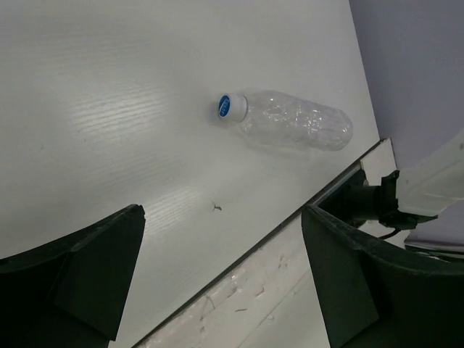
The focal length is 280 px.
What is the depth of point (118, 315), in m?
0.117
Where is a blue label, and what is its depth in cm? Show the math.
Position in the image: (225, 103)
Edges: (224, 96), (224, 116)
Size in the image = 116 − 96 = 20 px
Real size ≈ 2.4 cm
Depth = focal length × real size ÷ size in the image = 280 × 2.4 ÷ 20 = 33.6 cm
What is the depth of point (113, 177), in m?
0.254
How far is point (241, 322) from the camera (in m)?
0.348
